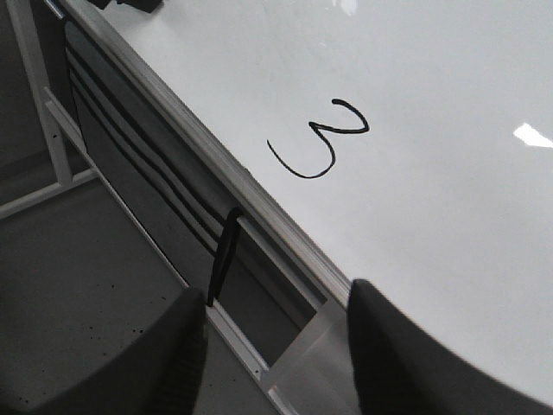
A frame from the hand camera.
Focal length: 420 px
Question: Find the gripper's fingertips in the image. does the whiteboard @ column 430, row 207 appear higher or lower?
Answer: In the image, the whiteboard @ column 430, row 207 appears higher than the gripper's fingertips.

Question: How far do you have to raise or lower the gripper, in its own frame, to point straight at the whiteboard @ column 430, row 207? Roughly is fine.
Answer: The gripper should go 4 centimetres down.

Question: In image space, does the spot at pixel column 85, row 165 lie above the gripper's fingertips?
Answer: Yes.

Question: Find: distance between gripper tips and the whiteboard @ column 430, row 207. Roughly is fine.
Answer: The gap is 21 centimetres.

